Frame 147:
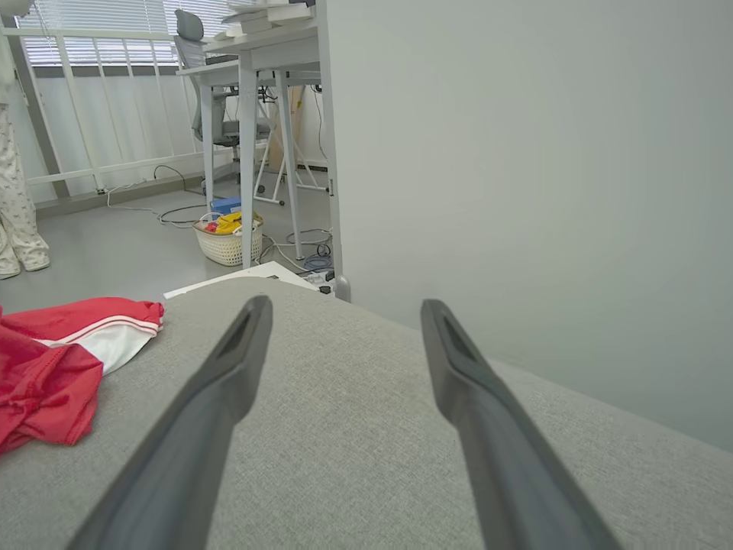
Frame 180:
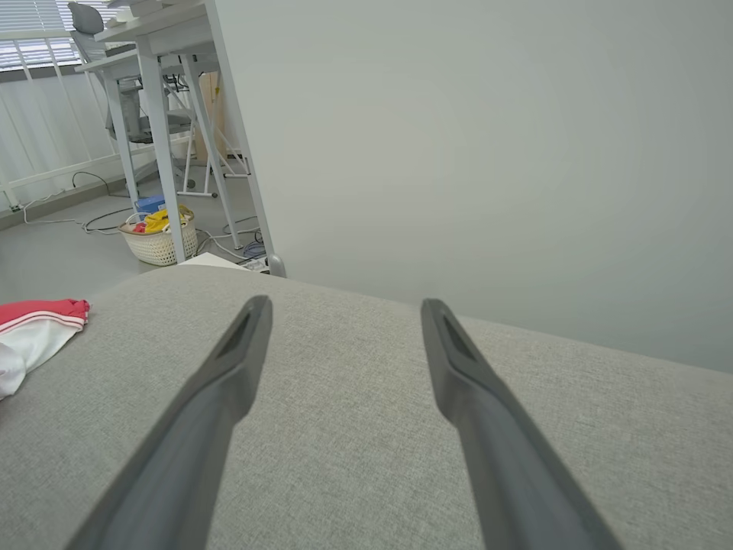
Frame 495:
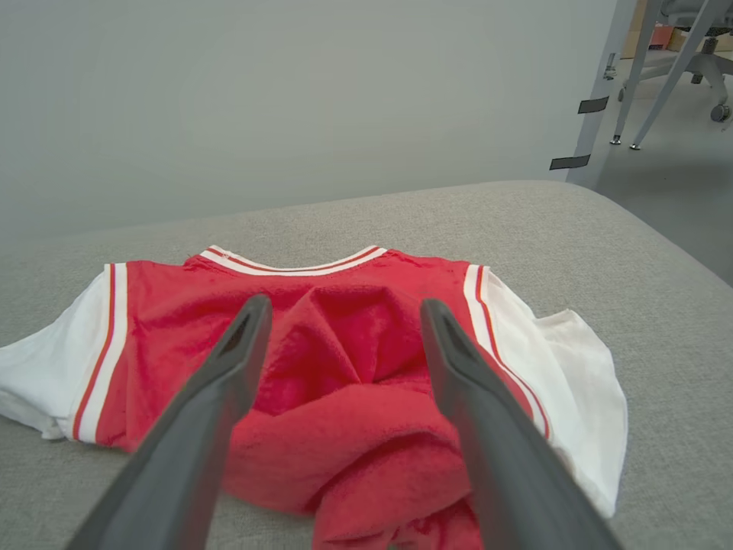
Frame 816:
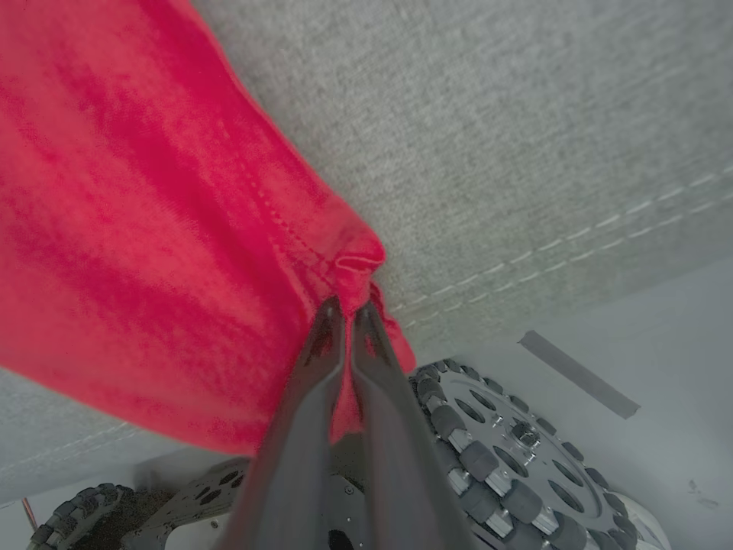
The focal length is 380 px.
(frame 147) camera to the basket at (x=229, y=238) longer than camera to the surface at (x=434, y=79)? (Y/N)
Y
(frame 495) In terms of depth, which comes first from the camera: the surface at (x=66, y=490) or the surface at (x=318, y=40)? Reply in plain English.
Pretty sure it's the surface at (x=66, y=490).
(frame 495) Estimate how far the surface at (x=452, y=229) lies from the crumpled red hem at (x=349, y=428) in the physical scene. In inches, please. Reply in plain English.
Straight line: 10.6 inches.
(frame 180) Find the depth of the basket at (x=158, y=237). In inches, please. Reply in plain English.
I'd estimate 52.5 inches.
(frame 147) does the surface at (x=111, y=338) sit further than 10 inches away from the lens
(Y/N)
Y
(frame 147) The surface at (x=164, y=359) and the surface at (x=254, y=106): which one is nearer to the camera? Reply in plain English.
The surface at (x=164, y=359) is closer to the camera.
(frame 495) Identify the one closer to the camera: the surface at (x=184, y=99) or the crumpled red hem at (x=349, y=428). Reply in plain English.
The nearer one is the crumpled red hem at (x=349, y=428).
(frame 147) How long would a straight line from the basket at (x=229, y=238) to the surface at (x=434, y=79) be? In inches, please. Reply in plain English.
Best guess: 43.3 inches.
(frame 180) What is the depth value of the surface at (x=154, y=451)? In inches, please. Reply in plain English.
Roughly 2.4 inches from the viewpoint.
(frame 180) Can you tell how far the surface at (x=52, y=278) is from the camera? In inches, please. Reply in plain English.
That's 55.8 inches.
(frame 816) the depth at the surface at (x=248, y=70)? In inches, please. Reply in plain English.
I'd say 3.2 inches.
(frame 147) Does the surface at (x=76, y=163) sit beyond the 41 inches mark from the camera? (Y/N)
Y
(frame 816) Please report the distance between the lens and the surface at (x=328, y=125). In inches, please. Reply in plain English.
About 3.5 inches.
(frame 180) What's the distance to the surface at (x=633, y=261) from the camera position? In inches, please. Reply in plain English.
Approximately 17.8 inches.
